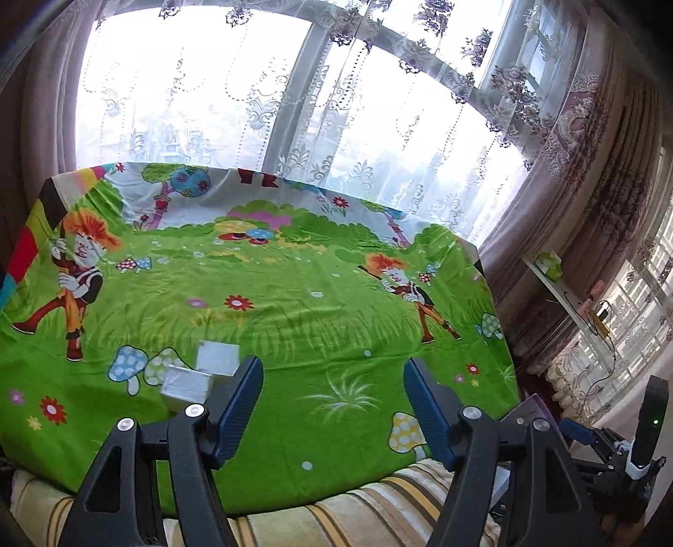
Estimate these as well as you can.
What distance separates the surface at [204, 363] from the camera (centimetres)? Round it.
22 cm
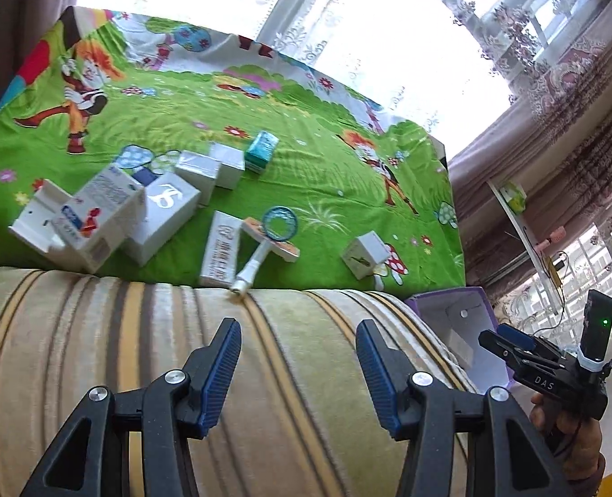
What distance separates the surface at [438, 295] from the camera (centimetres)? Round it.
43 cm
